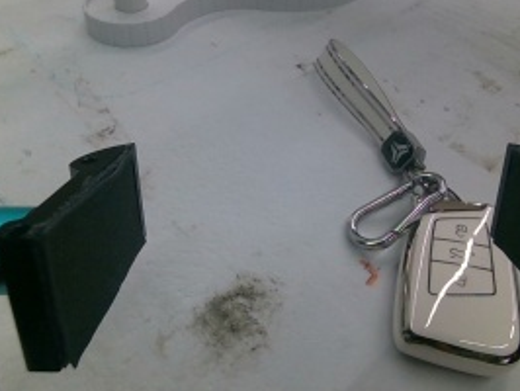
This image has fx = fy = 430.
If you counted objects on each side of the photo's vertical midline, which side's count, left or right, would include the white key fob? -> Right
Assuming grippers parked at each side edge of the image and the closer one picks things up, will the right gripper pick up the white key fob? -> Yes
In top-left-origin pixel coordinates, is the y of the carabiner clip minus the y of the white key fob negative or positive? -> Negative
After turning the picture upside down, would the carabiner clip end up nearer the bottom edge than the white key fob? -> Yes
